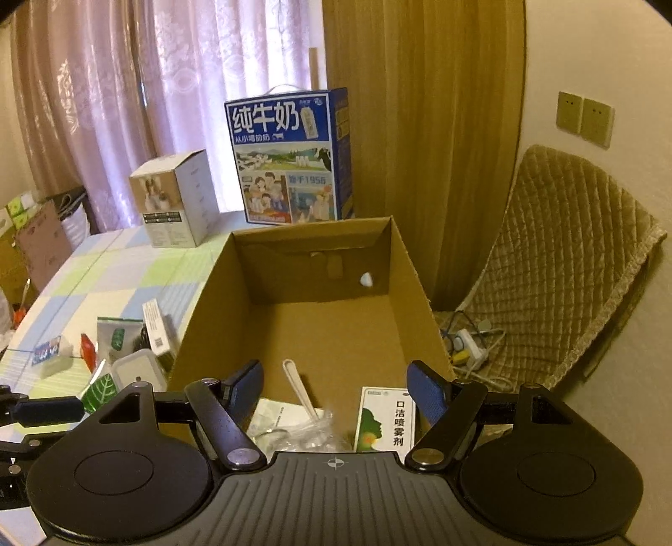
* **the spot at pixel x=214, y=124 z-depth:** 1267 millimeters
* **estimated 3D distance, the green-and-white spray box at x=384, y=419 to the spoon at x=297, y=389:** 96 millimeters
* **depth excess of the spot at pixel x=440, y=174 over the spot at pixel x=340, y=95:** 236 millimeters
* **the spoon at x=297, y=389 distance from lens:** 318 millimeters
